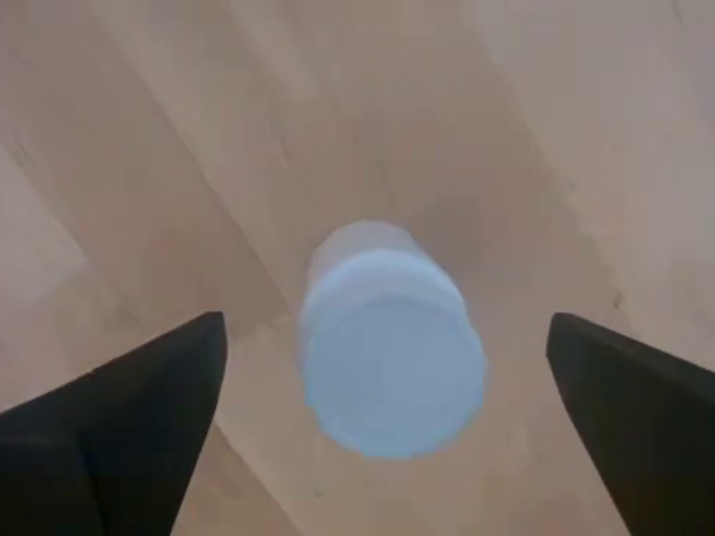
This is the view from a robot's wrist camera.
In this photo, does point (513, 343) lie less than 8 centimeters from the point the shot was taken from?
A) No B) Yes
A) No
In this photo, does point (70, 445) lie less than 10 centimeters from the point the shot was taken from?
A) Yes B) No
A) Yes
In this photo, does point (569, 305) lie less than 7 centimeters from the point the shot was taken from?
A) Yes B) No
B) No
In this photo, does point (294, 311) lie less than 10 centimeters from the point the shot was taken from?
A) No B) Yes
A) No
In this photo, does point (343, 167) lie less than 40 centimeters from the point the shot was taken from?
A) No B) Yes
B) Yes
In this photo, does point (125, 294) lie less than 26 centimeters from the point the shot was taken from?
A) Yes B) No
A) Yes
